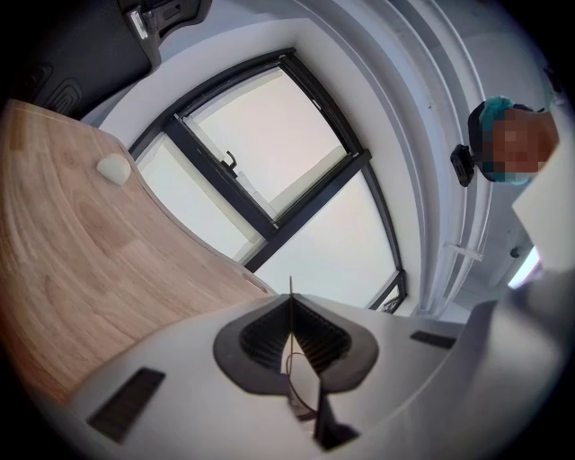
the camera and the surface at (213, 207) more than 0.9 metres apart?
no
Say the depth of the surface at (382, 267). Measure in metres.
1.331 metres
What distance is the handle located at (231, 166) from the camera at, in metres?
0.625 metres
the depth at the surface at (189, 238), in metres?
0.289 metres
Measure the handle located at (231, 166) to the surface at (319, 174), straight line. Measure in metres.
0.522 metres
Roughly how much farther back than the surface at (188, 143) is the surface at (347, 183), in metres?
0.412 metres
how far away is the surface at (319, 174) from the camera in this shot
Measure in metres.
0.815 metres
